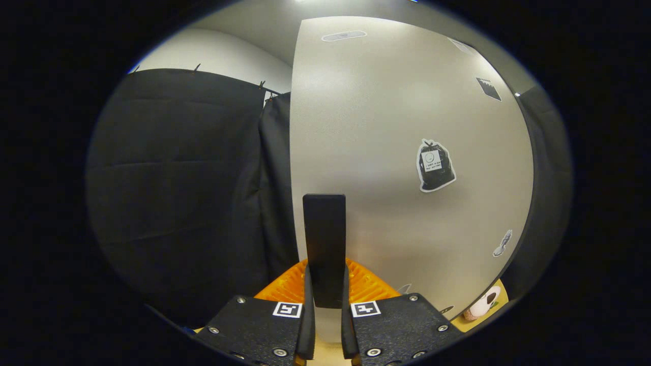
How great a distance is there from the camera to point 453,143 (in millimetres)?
128

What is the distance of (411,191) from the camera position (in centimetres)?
14.6

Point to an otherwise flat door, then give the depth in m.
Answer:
[387, 152], 0.149 m

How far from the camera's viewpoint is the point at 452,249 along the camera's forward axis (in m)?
0.138

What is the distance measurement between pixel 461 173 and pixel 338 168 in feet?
0.448

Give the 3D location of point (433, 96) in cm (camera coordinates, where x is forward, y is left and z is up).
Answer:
(12.6, -12.1, 11.6)

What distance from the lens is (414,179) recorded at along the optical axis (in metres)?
0.144

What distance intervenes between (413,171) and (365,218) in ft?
0.241

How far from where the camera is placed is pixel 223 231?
502 millimetres

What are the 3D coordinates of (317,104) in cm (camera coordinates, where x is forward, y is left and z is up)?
(16.0, 0.9, 10.4)

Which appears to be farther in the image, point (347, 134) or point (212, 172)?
point (212, 172)

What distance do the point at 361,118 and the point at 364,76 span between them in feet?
0.215

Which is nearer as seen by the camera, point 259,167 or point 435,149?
point 435,149

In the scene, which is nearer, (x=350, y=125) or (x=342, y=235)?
(x=342, y=235)

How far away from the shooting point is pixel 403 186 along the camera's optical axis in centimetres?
14.8

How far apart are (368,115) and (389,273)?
20.5 centimetres

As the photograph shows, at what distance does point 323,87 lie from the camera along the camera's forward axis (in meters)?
0.156

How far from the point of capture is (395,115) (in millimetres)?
141
